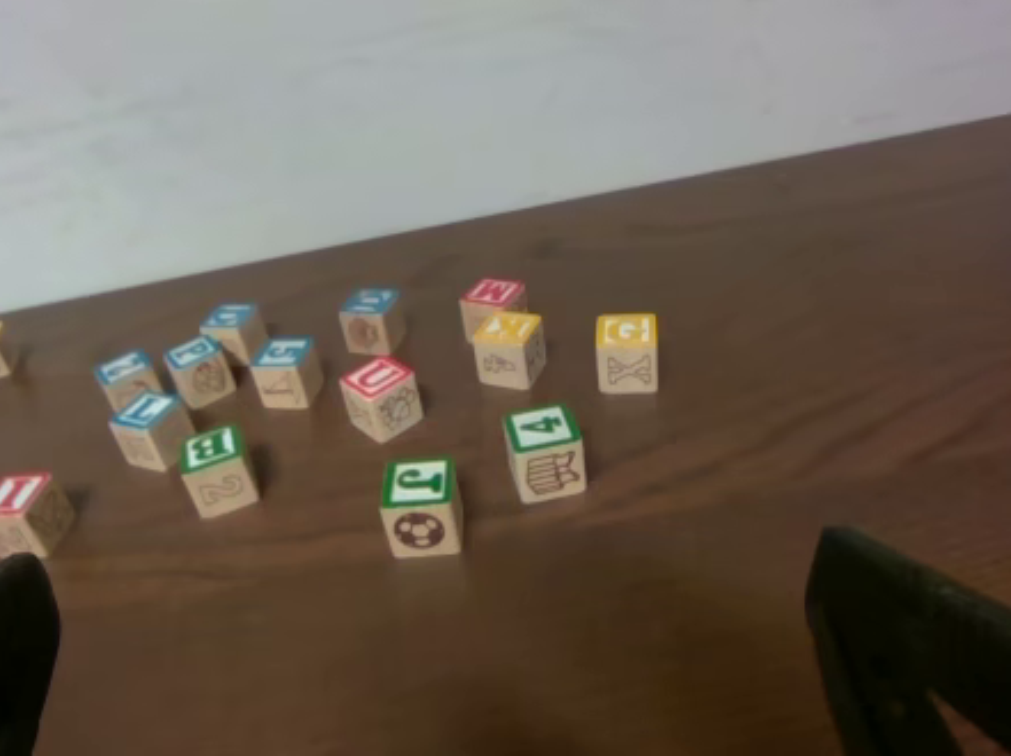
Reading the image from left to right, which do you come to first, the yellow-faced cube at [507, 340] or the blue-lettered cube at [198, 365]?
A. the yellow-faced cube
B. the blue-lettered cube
B
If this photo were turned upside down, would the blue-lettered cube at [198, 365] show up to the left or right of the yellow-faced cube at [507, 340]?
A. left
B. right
B
